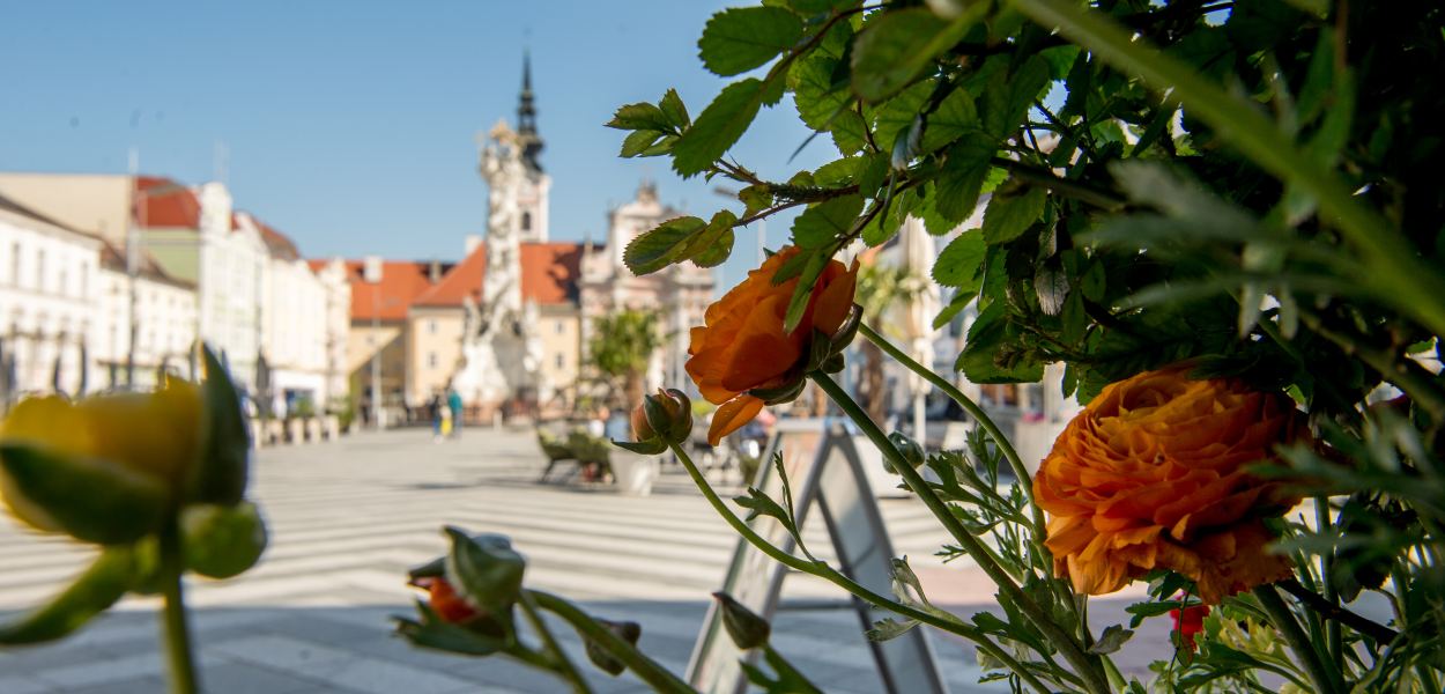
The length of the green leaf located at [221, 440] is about 1.6 inches.
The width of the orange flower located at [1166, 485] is 2.7 inches.
